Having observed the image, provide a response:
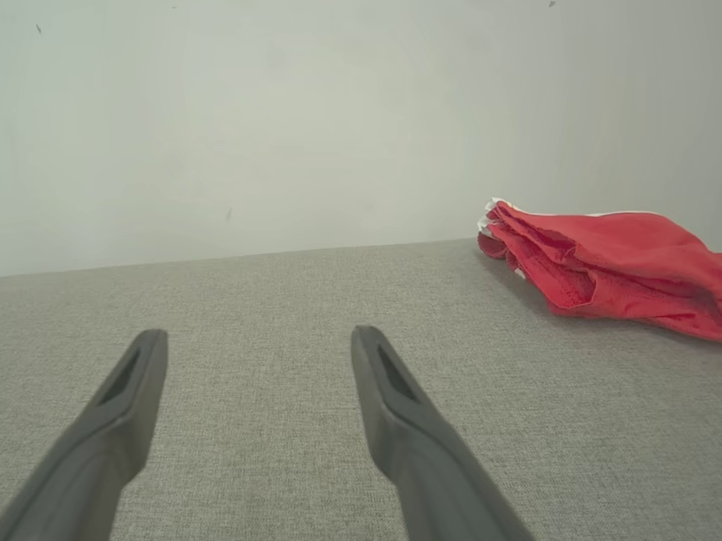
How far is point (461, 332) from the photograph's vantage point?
1.024ft

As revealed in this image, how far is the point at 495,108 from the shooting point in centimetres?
59.2

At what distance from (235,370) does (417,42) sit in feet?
1.459

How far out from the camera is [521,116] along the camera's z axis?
1.962 ft

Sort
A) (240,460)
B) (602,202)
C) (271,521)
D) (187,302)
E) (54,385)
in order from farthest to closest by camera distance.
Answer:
(602,202), (187,302), (54,385), (240,460), (271,521)

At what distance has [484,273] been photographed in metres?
0.398

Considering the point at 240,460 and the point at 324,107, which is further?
the point at 324,107

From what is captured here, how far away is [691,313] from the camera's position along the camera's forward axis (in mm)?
306

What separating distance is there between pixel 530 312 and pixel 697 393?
10.1 cm

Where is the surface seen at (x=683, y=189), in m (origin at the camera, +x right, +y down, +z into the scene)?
(0.394, -0.096, 0.648)

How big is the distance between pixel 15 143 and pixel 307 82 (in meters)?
0.386

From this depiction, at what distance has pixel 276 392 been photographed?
255 millimetres

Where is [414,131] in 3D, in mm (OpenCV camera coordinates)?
(61, -165, 593)

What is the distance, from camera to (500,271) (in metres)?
0.401

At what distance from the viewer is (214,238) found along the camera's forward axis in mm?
617

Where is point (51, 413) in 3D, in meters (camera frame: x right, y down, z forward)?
(-0.180, 0.082, 0.234)

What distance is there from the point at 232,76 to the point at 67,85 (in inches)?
8.12

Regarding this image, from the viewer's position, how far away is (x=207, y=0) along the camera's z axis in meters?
0.521

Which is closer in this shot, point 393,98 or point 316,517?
point 316,517

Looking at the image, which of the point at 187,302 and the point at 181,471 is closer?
the point at 181,471

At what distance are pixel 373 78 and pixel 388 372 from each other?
0.528 m

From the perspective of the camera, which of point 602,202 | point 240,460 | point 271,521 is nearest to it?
point 271,521

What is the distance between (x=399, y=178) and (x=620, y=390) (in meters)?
0.402
